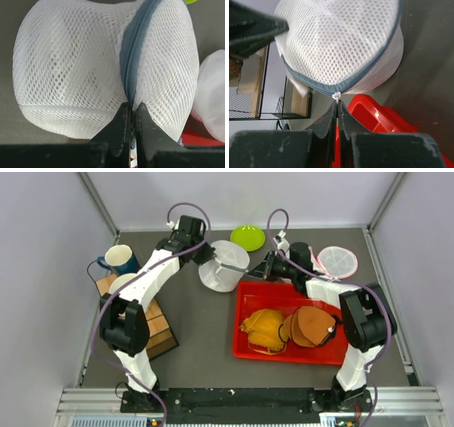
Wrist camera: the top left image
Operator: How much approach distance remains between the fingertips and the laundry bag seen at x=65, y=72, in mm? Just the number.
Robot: 26
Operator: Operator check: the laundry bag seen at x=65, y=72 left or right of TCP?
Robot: left
